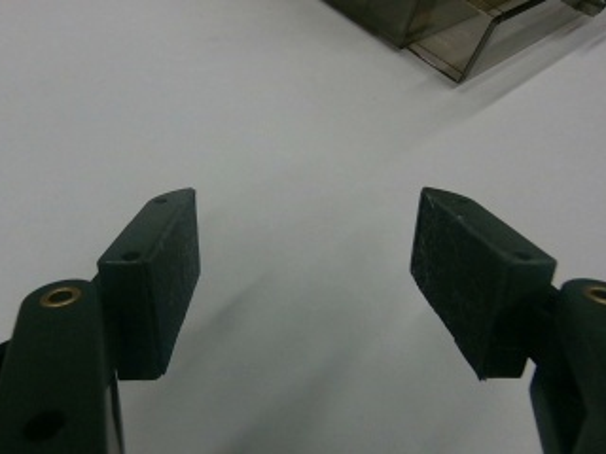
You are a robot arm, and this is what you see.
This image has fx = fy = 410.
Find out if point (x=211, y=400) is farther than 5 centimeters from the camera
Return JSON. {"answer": true}
